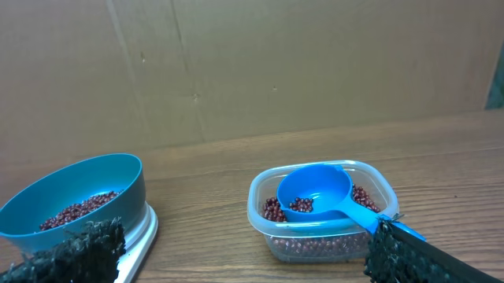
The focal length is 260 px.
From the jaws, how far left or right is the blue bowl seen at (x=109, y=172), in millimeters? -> 225 mm left
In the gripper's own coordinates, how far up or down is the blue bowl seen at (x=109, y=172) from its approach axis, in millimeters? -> 142 mm down
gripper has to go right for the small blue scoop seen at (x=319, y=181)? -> yes
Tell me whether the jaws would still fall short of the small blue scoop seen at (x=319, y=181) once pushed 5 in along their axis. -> yes
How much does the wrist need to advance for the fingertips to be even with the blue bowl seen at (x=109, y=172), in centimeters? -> 27.2 cm
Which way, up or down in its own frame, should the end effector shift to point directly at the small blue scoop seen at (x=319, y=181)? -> down
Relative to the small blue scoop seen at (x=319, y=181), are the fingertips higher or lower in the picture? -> lower
